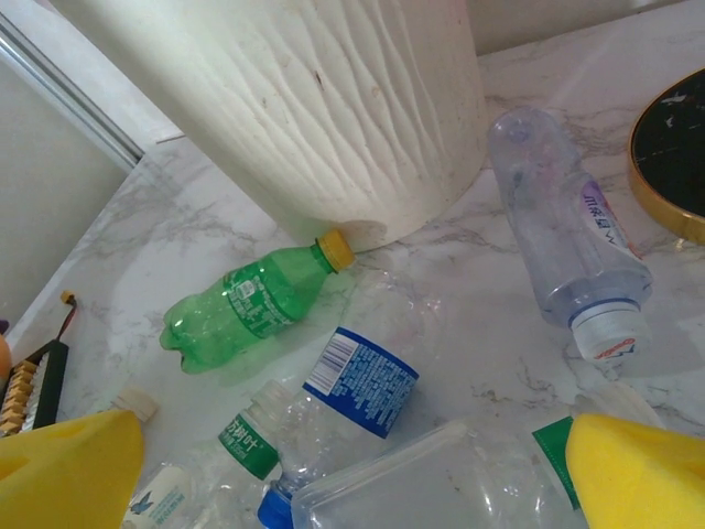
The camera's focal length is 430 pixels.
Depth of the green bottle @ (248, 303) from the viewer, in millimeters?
approximately 313 mm
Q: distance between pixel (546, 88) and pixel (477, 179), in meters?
approximately 0.112 m
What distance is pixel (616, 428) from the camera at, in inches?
approximately 3.2 in
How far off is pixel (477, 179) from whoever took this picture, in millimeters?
approximately 353 mm
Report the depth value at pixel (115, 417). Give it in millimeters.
approximately 85 mm
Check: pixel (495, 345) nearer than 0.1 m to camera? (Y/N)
N
